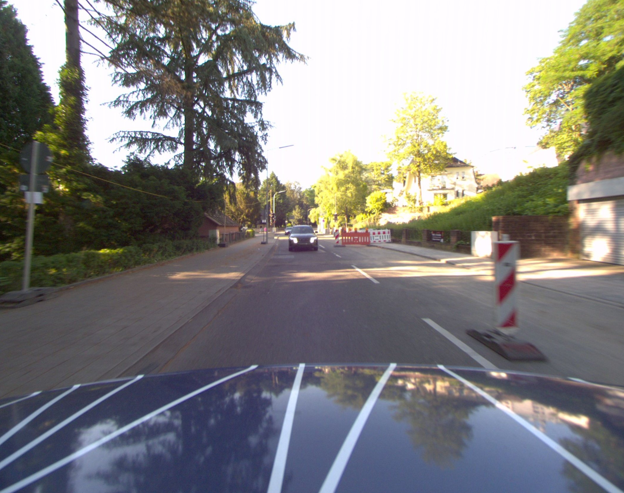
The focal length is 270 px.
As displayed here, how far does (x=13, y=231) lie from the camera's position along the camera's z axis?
8036 mm

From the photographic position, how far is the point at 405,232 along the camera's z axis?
64.3 feet

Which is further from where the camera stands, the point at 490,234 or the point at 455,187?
the point at 455,187

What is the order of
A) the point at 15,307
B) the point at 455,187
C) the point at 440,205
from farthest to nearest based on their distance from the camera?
the point at 455,187 > the point at 440,205 > the point at 15,307

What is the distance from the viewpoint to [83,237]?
332 inches

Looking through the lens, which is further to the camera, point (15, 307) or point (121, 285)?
point (121, 285)

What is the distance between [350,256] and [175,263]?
8.15 m

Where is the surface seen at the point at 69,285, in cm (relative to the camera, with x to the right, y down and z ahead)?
(-590, 93, 638)

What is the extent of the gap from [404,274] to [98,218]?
391 inches

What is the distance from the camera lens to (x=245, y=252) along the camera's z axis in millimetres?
15989

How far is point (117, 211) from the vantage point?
8901mm

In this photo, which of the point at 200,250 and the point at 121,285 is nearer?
the point at 121,285

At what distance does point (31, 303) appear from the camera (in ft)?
15.8

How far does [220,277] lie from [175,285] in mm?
1513

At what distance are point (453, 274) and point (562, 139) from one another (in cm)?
4103

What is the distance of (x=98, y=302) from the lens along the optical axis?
218 inches

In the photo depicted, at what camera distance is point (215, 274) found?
903cm

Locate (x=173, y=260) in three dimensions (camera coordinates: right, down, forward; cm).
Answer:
(-598, 57, 1140)

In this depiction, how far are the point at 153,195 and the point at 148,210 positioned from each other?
2.15 feet

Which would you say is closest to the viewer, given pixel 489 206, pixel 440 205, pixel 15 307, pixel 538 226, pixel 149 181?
pixel 15 307

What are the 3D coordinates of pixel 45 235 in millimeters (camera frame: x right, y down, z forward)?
(-8370, -360, 8127)

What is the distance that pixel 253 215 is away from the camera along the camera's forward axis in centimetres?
3601

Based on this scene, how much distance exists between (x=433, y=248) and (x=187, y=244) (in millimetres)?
13497
